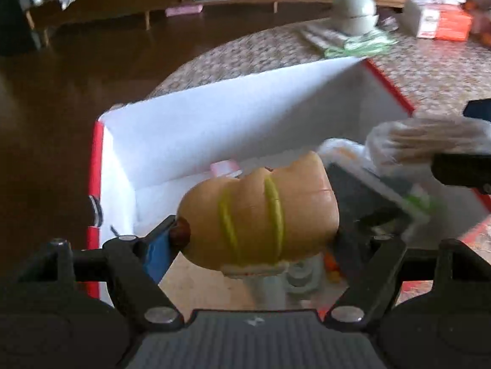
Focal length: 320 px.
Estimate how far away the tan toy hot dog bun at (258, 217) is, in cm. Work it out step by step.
True size ≈ 5.9 cm
Endpoints: (186, 236), (335, 198)
Size in pixels = √((335 - 186)² + (236 - 198)²) = 154 px
Distance from the camera = focal length · true size / size in pixels = 320 · 5.9 / 154 = 12.3 cm
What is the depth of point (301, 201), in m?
0.117
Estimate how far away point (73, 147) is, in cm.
122.2
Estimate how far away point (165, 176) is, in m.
0.345
